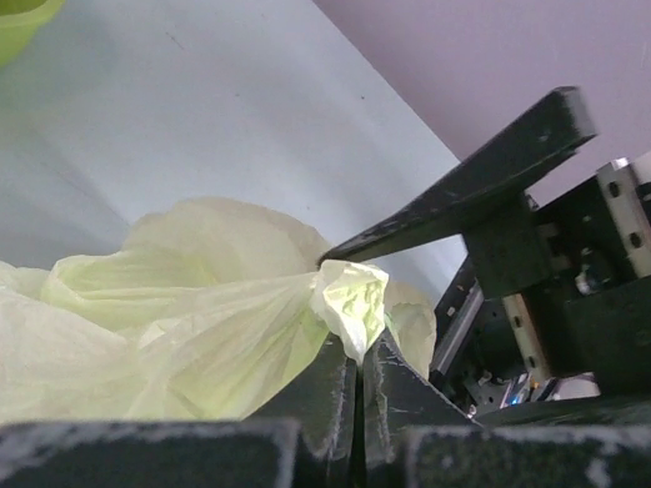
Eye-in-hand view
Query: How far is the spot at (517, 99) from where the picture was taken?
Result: The spot at (517, 99) sits about 72.8cm away.
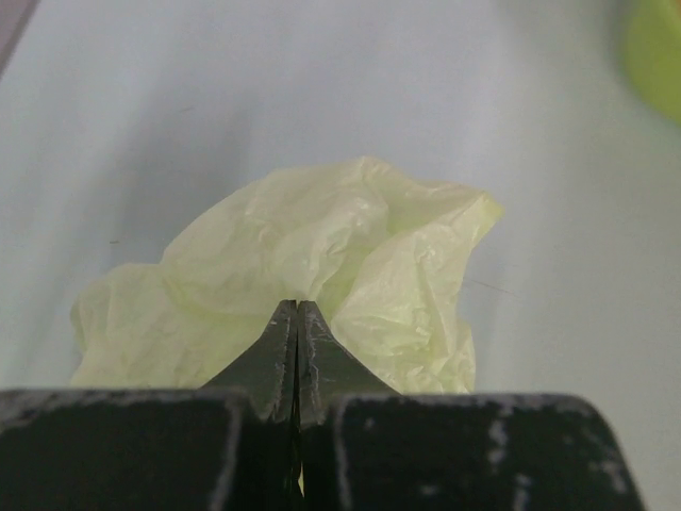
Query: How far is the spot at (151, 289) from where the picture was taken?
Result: The spot at (151, 289) sits about 18.5cm away.
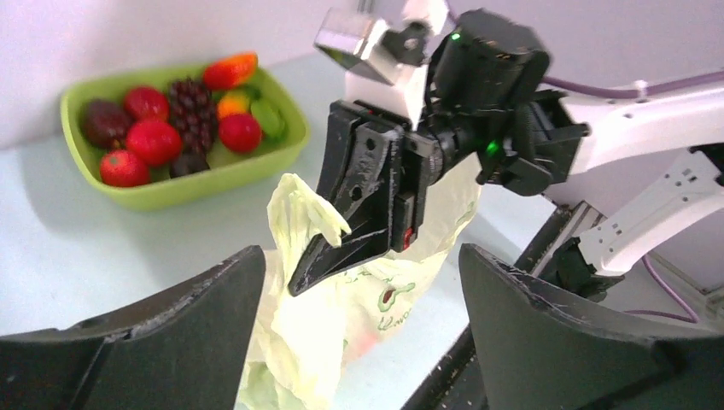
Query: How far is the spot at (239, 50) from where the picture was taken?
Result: The spot at (239, 50) sits about 79.3cm away.
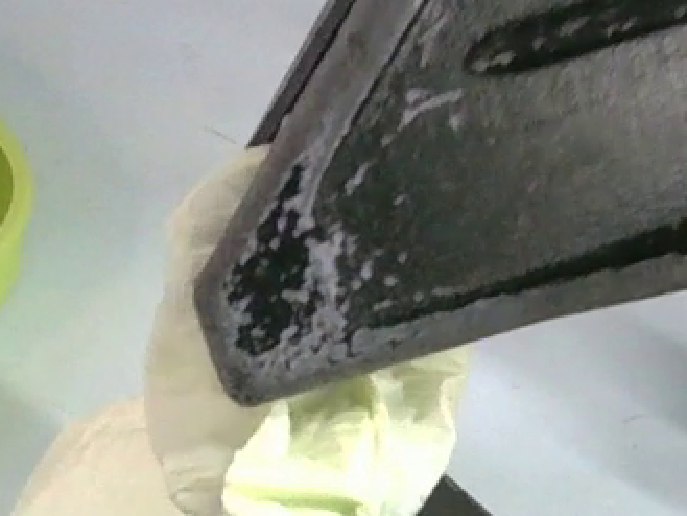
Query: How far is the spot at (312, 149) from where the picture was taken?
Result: The spot at (312, 149) sits about 7.8cm away.
